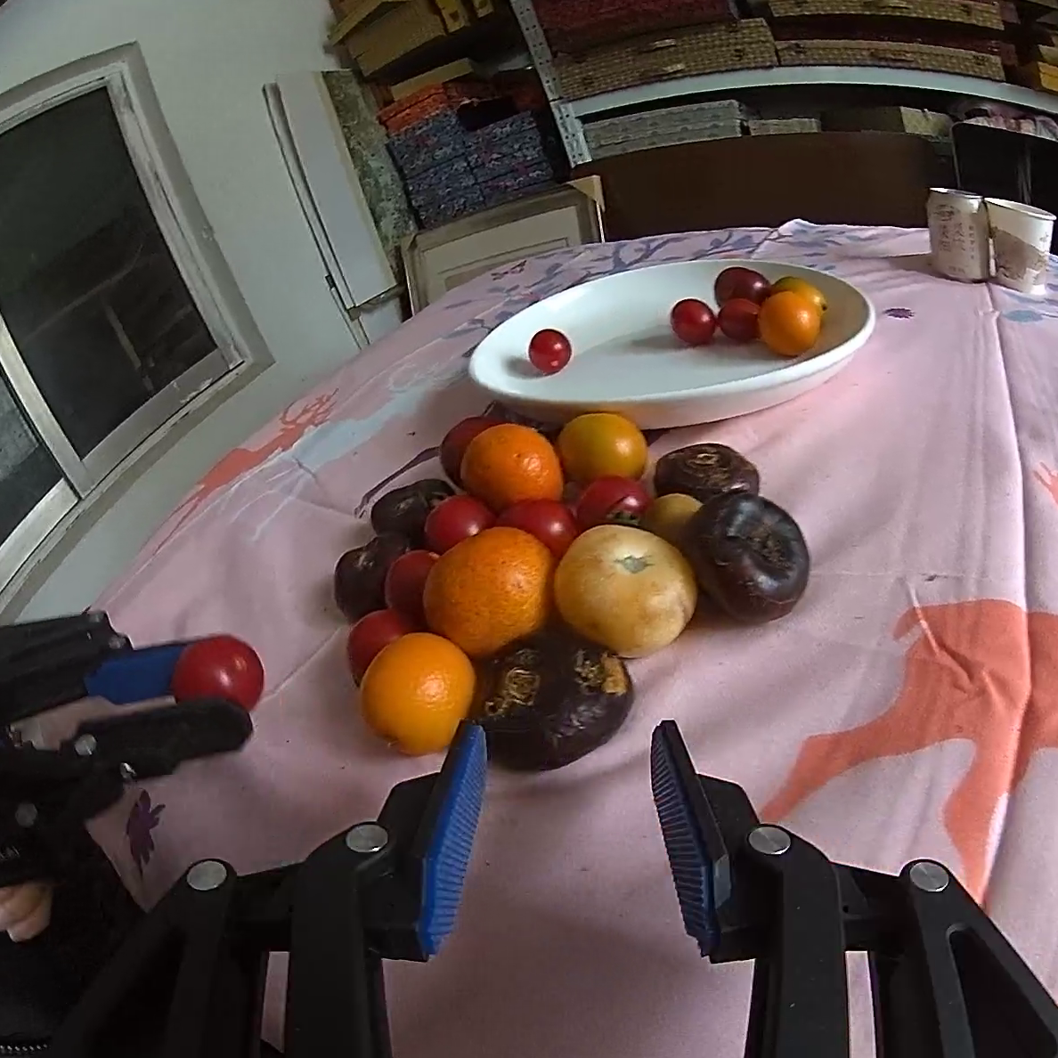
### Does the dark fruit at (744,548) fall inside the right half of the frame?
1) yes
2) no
1

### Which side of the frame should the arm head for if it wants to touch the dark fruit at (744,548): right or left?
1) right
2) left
1

